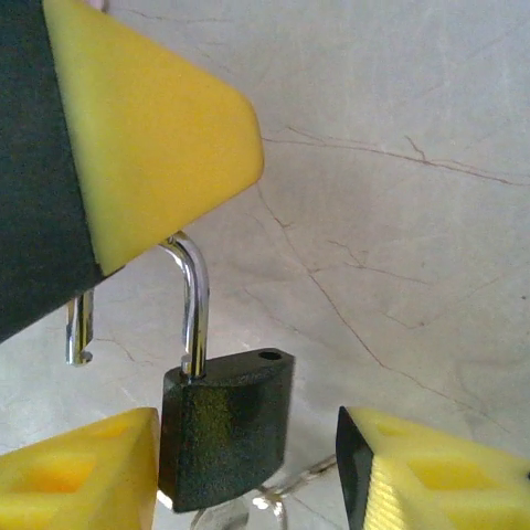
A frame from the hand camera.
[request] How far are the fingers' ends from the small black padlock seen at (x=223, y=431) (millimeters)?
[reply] 12
